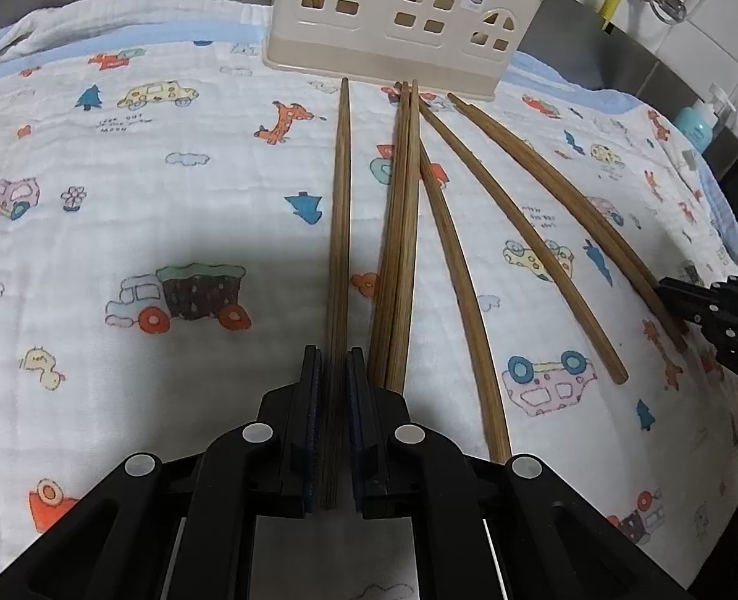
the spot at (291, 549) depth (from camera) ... 3.8 inches
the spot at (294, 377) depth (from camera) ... 4.9 inches
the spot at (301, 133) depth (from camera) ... 7.4 inches
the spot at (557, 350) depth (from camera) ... 6.5 inches
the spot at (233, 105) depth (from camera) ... 7.3 inches
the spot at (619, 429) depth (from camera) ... 6.0 inches
